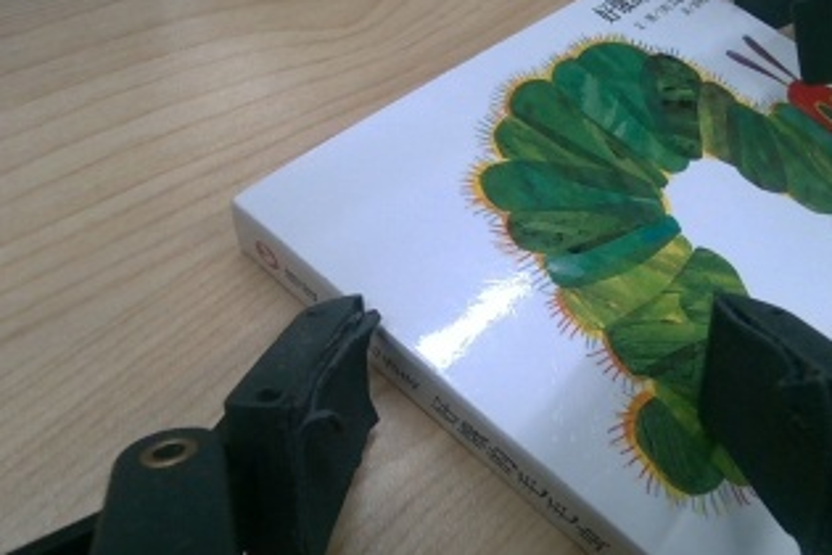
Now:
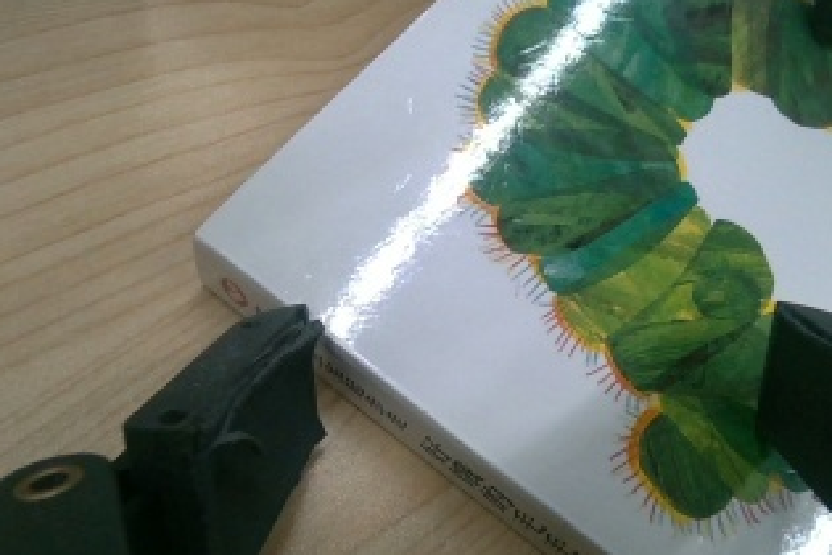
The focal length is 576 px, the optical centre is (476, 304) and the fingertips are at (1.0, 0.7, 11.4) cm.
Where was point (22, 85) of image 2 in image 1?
[51, 68]
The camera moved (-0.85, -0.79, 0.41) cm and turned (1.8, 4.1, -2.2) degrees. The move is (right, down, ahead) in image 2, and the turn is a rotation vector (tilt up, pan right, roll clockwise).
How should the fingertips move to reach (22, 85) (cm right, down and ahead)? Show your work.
In image 1: (51, 68)
Lens distortion: small, but the shift is too small to rely on once the turn is undone
Depth: about 12.6 cm
Right of the camera: about -10.1 cm
Down from the camera: about -4.8 cm
Offset = (right, down, depth) - fingertips = (-10.1, -4.8, 12.6) - (1.0, 0.7, 11.4) = (-11.1, -5.5, 1.2) cm
Would closing now pinch that exact spot? no
